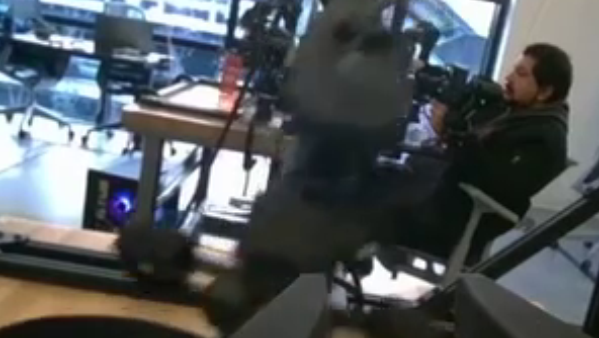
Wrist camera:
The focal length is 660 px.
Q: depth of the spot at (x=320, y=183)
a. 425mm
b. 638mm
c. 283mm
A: a
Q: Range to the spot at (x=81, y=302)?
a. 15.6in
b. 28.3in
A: b
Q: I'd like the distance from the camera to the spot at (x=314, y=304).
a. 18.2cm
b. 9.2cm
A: b
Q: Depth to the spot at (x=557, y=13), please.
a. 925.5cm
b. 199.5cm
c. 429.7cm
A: c
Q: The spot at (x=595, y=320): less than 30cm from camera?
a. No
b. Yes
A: a
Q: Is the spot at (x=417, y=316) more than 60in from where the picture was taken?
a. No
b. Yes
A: a
